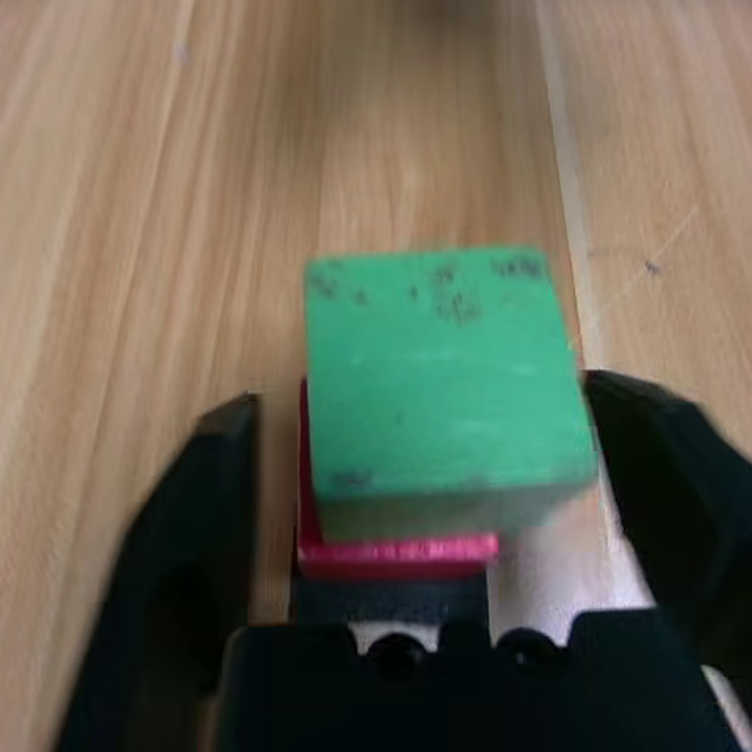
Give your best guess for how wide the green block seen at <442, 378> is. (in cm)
4.6 cm
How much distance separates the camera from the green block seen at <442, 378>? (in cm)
10.6 cm
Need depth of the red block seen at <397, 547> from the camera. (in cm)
12.1 cm
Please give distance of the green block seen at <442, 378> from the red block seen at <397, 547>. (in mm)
37 mm
